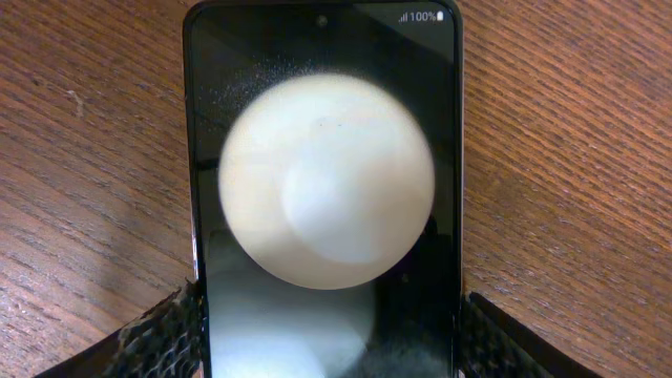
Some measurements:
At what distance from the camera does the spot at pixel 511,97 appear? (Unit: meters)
0.101
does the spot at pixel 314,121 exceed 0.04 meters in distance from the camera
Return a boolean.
true
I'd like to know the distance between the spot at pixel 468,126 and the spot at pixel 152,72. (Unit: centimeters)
9.6
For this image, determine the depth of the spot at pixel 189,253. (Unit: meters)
0.105
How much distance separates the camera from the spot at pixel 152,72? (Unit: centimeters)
10.1
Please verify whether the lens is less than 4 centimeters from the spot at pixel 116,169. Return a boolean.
false
